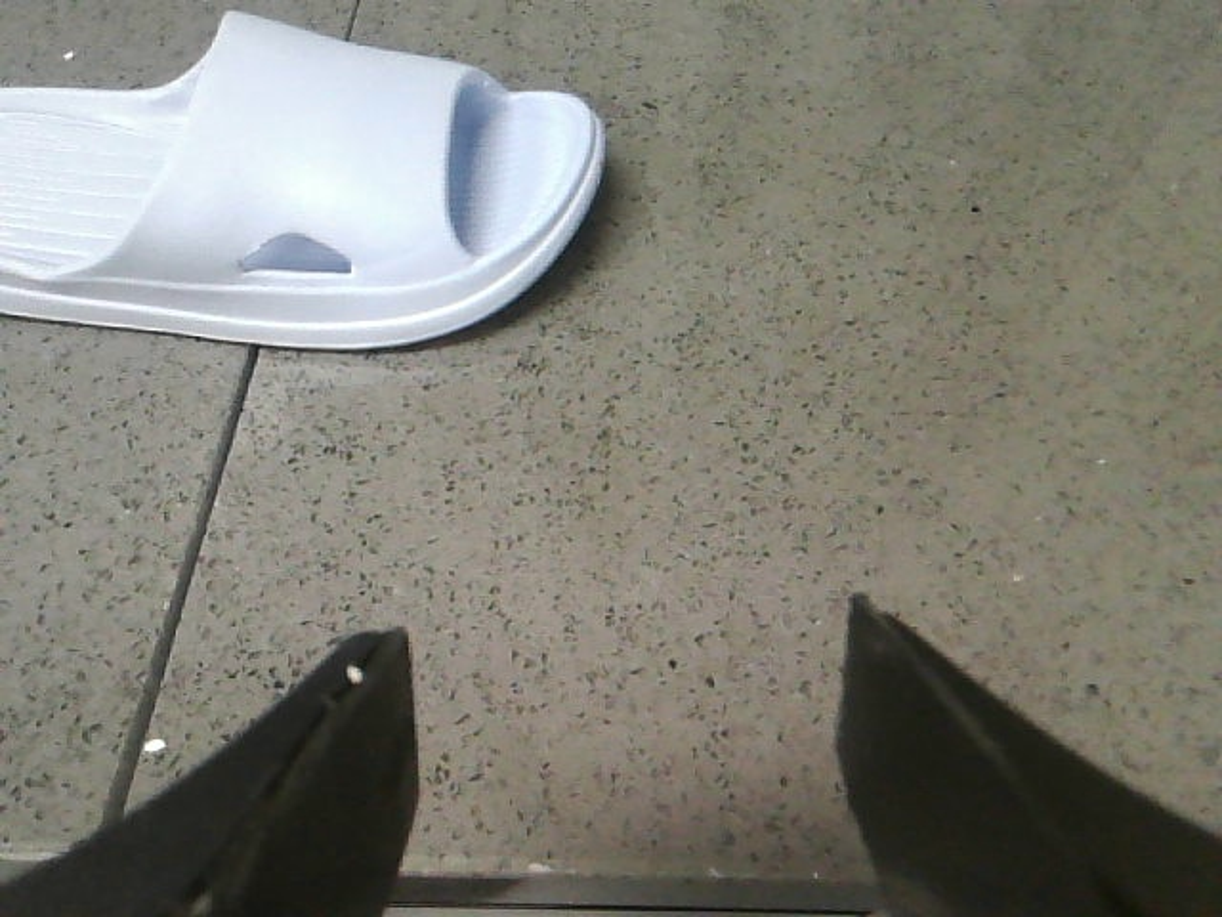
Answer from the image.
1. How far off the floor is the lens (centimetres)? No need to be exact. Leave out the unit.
23
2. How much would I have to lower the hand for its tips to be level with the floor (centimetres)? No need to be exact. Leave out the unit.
11
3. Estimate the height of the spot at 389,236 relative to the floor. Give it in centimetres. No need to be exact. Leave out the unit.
3
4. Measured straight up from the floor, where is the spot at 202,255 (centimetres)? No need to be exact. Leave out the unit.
3
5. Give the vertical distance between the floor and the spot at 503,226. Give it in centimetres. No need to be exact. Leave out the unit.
2
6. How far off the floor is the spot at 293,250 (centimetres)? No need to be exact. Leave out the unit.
3
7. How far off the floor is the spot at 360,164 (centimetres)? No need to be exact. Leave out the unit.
4
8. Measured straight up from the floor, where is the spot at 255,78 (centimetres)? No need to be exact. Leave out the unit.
6
